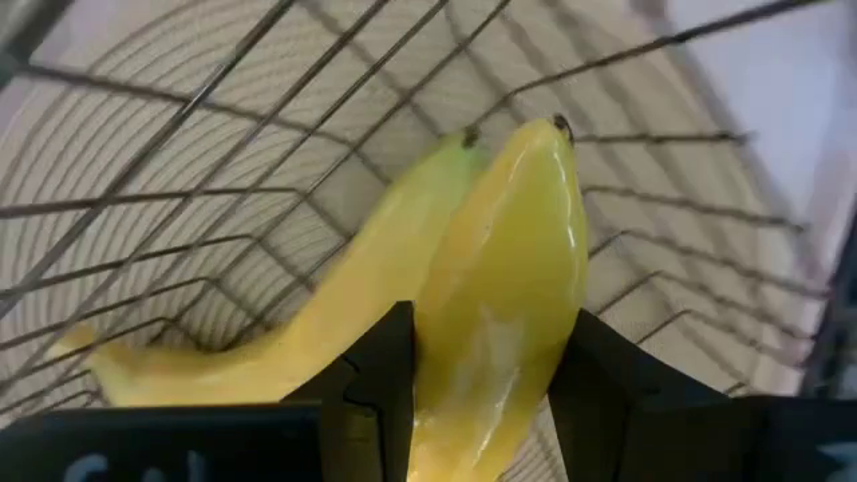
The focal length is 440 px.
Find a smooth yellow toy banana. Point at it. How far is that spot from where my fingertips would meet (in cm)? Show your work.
Where the fingertips would meet: at (472, 321), depth ~ 11.0 cm
Smooth yellow toy banana: at (501, 293), depth ~ 8.5 cm
Ahead = object depth - fingertip depth = 8.5 - 11.0 = -2.5 cm
Right of the fingertips ~ 0.3 cm
Down from the fingertips ~ -1.0 cm
Distance = sqrt(ahead**2 + right**2 + down**2) = sqrt((-2.5)**2 + 0.3**2 + (-1.0)**2) = 2.7 cm
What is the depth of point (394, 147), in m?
0.174
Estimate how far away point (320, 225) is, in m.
0.183
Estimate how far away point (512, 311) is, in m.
0.086
